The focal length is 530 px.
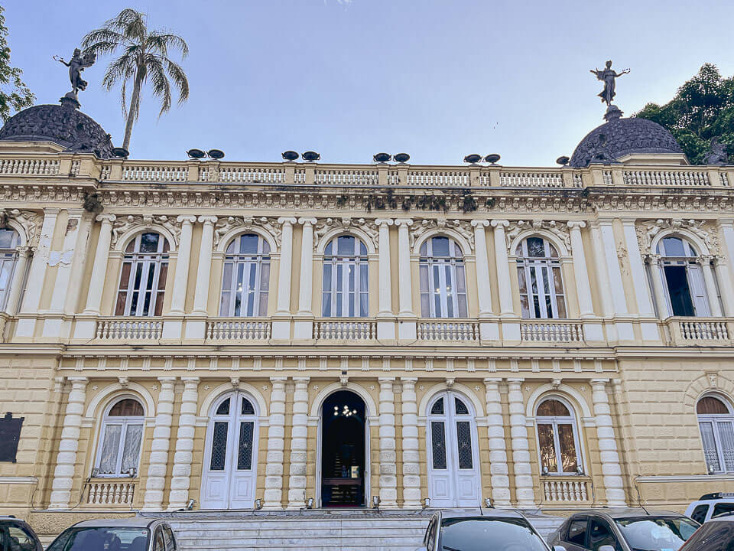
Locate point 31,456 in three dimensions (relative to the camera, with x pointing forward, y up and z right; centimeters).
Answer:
(1392, -479, -888)

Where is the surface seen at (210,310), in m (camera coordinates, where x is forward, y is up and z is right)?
(16.11, -1.07, -4.79)

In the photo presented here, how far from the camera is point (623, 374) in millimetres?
15430

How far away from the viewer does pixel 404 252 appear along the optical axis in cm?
1673

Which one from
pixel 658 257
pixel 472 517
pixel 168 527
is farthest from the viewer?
pixel 658 257

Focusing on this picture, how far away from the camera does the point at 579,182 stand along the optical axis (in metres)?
17.9

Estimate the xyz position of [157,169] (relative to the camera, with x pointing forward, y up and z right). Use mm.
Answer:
(17312, 3489, -6890)

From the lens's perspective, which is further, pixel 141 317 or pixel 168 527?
pixel 141 317

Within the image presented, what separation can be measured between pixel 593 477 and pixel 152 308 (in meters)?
13.9

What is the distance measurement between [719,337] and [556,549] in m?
11.8

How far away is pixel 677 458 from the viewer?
1461cm

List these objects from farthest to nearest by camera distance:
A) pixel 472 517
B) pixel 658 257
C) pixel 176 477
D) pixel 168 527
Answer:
pixel 658 257 → pixel 176 477 → pixel 168 527 → pixel 472 517

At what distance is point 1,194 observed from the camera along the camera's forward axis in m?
16.5

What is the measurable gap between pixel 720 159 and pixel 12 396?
23610mm

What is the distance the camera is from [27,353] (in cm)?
1472

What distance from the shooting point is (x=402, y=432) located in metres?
14.9

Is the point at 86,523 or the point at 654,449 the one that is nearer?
the point at 86,523

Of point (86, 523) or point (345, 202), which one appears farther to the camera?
point (345, 202)

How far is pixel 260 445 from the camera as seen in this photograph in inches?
582

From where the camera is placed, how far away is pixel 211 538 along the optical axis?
41.1 feet

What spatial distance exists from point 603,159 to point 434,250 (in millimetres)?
6698

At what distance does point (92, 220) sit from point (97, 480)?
7.81 meters

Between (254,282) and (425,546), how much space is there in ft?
34.5
